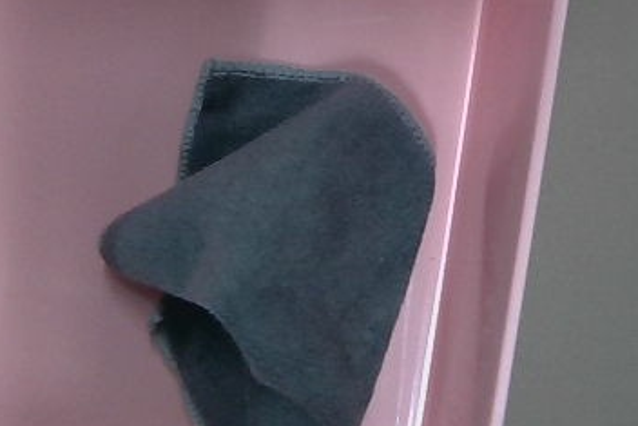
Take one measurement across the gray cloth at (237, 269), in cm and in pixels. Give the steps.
Actual size ≈ 12.2 cm
Opposite edges: (109, 228), (394, 321)
Apparent size = √((394 − 109)² + (321 − 228)²) = 300 px
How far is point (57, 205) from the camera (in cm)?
35.2
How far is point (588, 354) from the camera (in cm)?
37.4
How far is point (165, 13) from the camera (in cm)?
34.7
